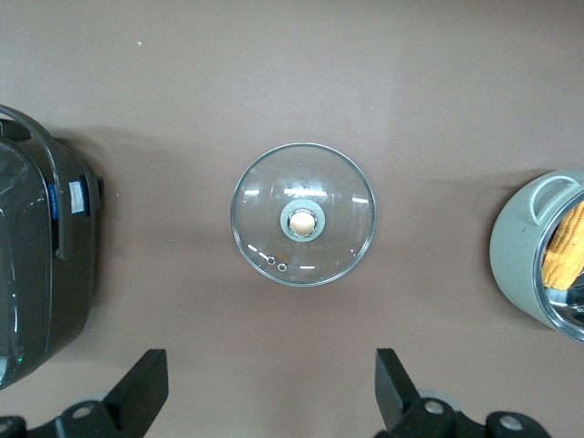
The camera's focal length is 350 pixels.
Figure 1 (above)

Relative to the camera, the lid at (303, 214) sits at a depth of fifty-three centimetres.
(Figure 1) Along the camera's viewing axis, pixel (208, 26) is fifty-four centimetres out.
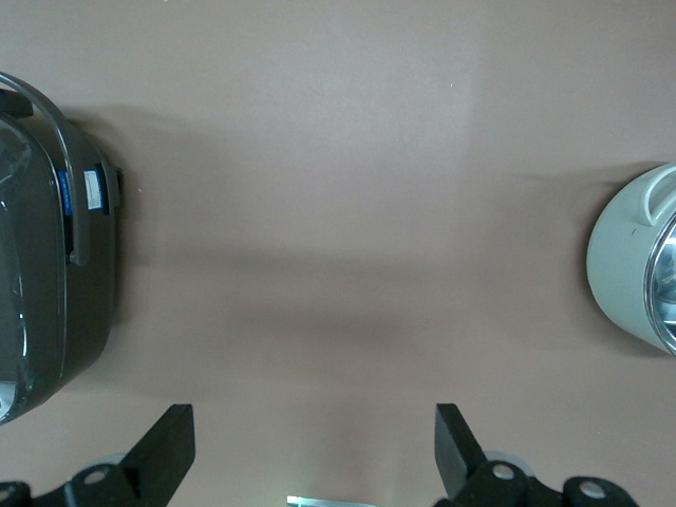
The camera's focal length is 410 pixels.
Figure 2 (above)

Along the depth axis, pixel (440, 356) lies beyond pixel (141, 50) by nine centimetres.
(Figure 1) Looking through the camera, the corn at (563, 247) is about fifty centimetres away.
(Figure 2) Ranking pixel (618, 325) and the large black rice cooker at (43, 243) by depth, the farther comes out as pixel (618, 325).
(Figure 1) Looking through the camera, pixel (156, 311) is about sixty-two centimetres away.
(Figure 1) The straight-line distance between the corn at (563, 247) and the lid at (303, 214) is thirty-seven centimetres.
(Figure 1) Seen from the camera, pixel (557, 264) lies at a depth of fifty centimetres.
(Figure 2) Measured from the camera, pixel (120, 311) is sixty centimetres away.
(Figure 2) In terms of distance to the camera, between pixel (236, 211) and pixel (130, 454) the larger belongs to pixel (236, 211).
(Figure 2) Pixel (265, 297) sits fifty-nine centimetres from the camera.
